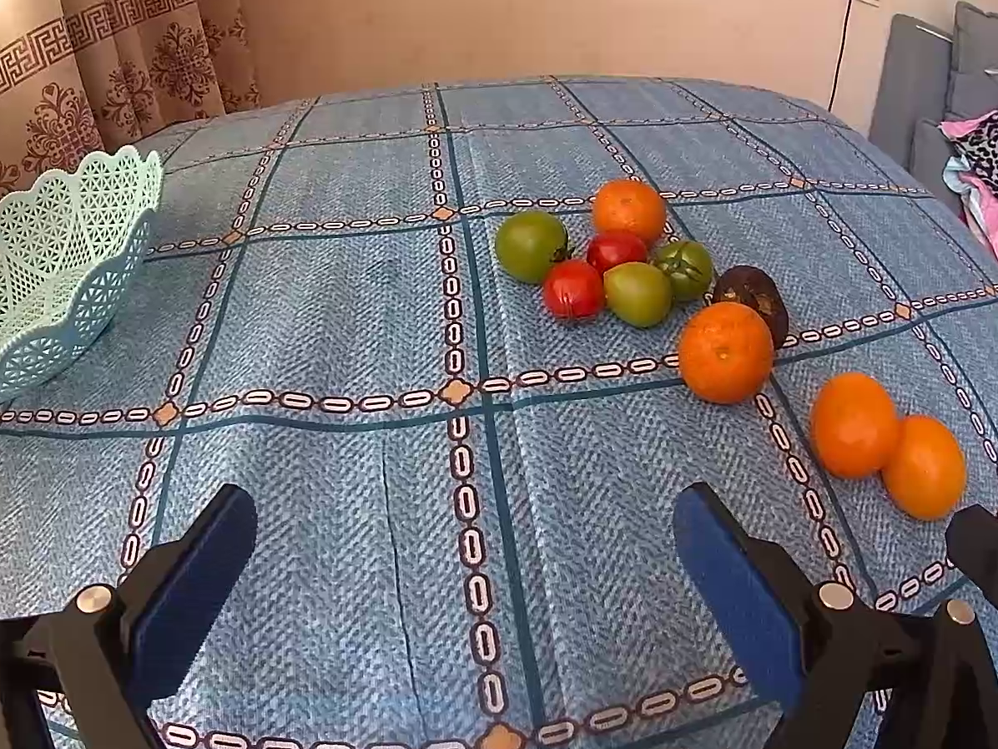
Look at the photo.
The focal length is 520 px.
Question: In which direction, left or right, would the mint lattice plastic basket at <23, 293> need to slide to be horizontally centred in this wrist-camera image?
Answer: Right

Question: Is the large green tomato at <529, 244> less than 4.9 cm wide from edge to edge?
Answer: Yes

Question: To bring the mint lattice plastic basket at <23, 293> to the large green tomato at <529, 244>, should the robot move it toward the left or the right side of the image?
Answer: Right

